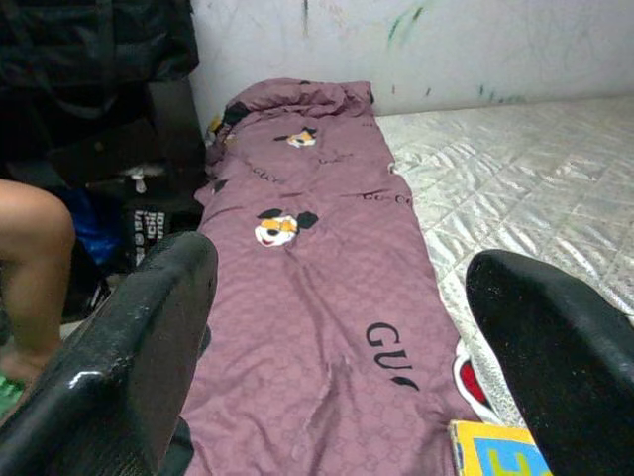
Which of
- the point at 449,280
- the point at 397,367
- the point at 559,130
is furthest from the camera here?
the point at 559,130

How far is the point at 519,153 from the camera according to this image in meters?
1.035

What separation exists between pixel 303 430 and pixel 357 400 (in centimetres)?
7.0

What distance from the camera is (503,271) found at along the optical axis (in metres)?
0.085

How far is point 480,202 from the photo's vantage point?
84.4cm

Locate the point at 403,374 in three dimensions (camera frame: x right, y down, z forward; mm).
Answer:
(100, 159, 466)

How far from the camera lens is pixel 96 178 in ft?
3.486

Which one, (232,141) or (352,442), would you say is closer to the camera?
(352,442)

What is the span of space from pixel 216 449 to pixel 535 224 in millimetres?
670

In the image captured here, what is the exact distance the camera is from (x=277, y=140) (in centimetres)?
114.9

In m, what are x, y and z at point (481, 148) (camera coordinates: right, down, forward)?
(0.446, -0.244, 1.084)

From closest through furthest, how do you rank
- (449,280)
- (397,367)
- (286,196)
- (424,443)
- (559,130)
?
1. (424,443)
2. (397,367)
3. (449,280)
4. (286,196)
5. (559,130)

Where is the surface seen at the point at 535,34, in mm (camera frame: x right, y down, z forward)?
(710, -664, 1295)

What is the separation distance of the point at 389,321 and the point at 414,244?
0.200 metres

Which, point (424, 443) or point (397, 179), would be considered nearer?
point (424, 443)

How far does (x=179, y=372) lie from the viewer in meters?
0.076

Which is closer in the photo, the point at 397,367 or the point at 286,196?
the point at 397,367

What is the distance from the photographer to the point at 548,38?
130.4 cm

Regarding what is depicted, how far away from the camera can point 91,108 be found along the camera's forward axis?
93.6cm

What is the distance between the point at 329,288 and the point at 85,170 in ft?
2.624

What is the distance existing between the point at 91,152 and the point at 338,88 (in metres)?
0.734

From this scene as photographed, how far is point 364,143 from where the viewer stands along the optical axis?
3.602 ft

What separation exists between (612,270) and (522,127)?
2.262ft
